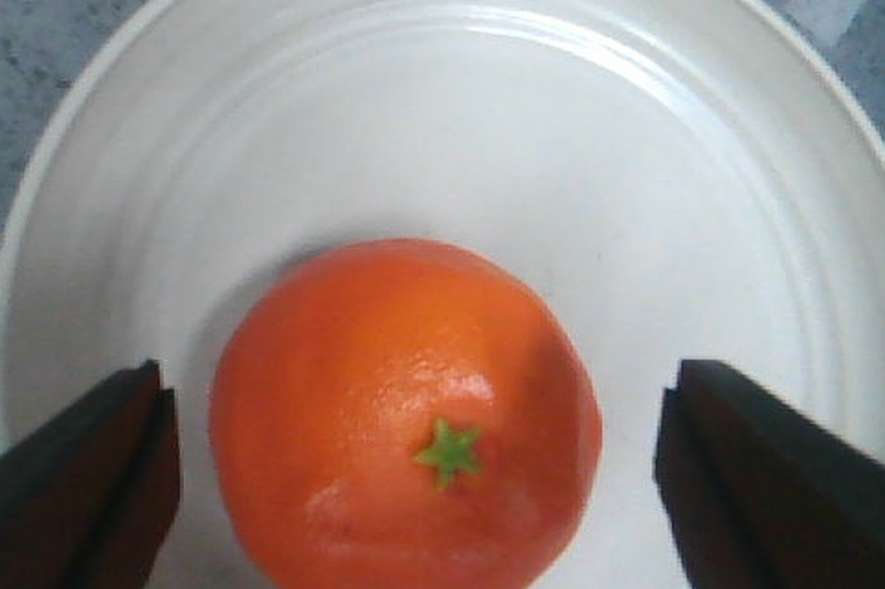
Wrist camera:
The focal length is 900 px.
Prompt: Determine the physical width of the orange. (Unit: cm) Just the number.
Response: 6.6

Prompt: I'd like to know which is nearer the camera: the orange or the plate seen at x=511, y=77.
Response: orange

